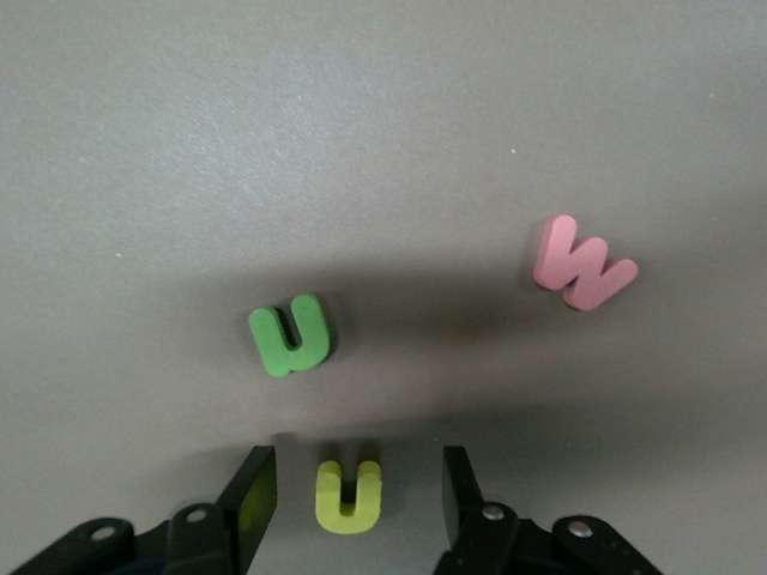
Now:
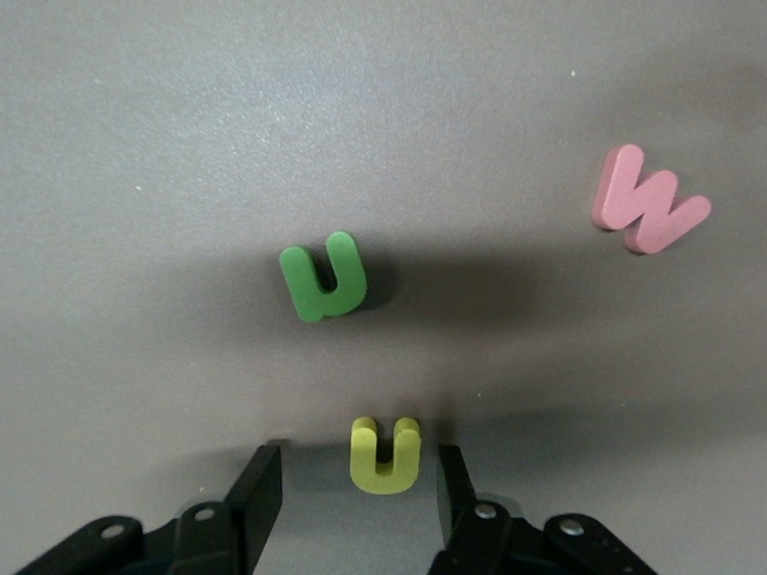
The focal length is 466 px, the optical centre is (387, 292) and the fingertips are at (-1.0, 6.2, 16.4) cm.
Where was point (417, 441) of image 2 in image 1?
[378, 484]
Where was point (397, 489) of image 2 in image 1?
[360, 528]
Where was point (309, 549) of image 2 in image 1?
out of view
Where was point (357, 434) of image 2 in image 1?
[322, 478]
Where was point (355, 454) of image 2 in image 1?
[320, 497]
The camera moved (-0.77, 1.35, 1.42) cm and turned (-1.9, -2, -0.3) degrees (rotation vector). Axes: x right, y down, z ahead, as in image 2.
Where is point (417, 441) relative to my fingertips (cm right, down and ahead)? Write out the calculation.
Same point in image 1: (378, 484)
Lens distortion: small
Corrected for the turn = (378, 484) rotated by (1.9, 2, 0.3) degrees = (393, 466)
Shift in y = 466 - 441 = 25 px
Pixels from centre = 466 - 292 = 174 px
Depth = (focal length × move down - pixels from centre × move ahead) / shift = (466 × 1.35 - 174 × 1.42) / 25 = (629.1 - 247.08) / 25 = 382.02 / 25 = 15.3 cm
Right of the camera = (x - centre x) × depth / focal length = (417 - 387) × 15.3 / 466 = 1.0 cm
Down from the camera = (y - centre y) × depth / focal length = (441 - 292) × 15.3 / 466 = 4.9 cm
Offset = (right, down, depth) - fingertips = (1.0, 4.9, 15.3) - (-1.0, 6.2, 16.4) = (2.0, -1.3, -1.1) cm
Would the fingertips close on that exact spot? maybe
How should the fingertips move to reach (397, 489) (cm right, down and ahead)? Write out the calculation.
Same point in image 1: (360, 528)
Lens distortion: small
Corrected for the turn = (360, 528) rotated by (1.9, 2, 0.3) degrees = (375, 508)
Shift in x = 375 - 397 = -22 px
Pixels from centre = 375 - 387 = -12 px
Depth = (focal length × move right - pixels from centre × move ahead) / shift = (466 × (-0.77) - (-12) × 1.42) / (-22) = (-358.82 - (-17.04)) / (-22) = -341.78 / (-22) = 15.5 cm
Right of the camera = (x - centre x) × depth / focal length = (397 - 387) × 15.5 / 466 = 0.3 cm
Down from the camera = (y - centre y) × depth / focal length = (489 - 292) × 15.5 / 466 = 6.6 cm
Offset = (right, down, depth) - fingertips = (0.3, 6.6, 15.5) - (-1.0, 6.2, 16.4) = (1.3, 0.4, -0.9) cm
Would the fingertips close on that exact spot? yes
